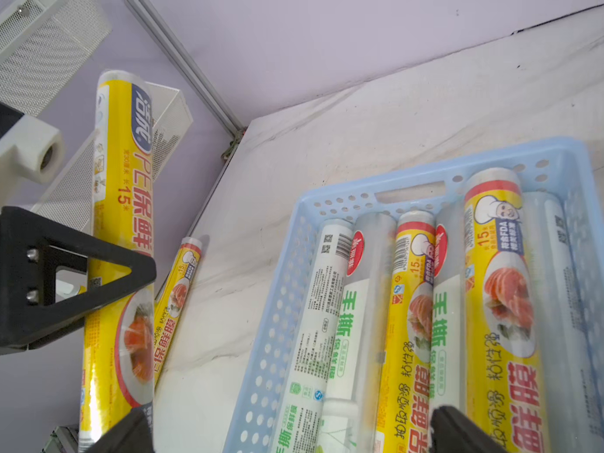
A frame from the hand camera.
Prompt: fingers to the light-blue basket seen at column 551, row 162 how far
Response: 0.275 meters

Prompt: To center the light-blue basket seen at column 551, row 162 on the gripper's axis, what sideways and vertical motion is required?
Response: 0.206 meters right and 0.046 meters up

